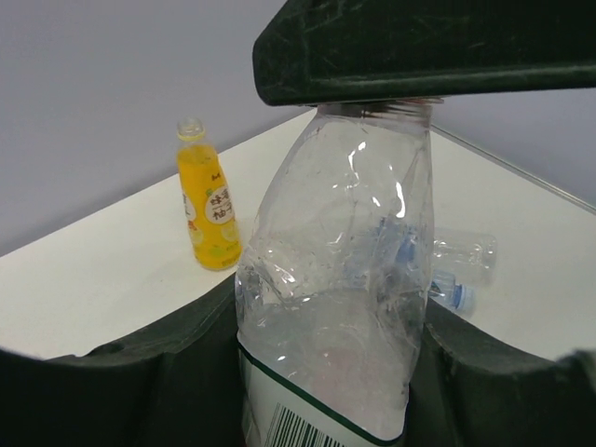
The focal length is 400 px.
Do you know how wide the yellow-orange juice bottle seen at [212, 225] is? No need to be exact.

Roughly 2 inches

What's the z-distance of the yellow-orange juice bottle seen at [212, 225] from the camera? No need to be exact.

Roughly 20 inches

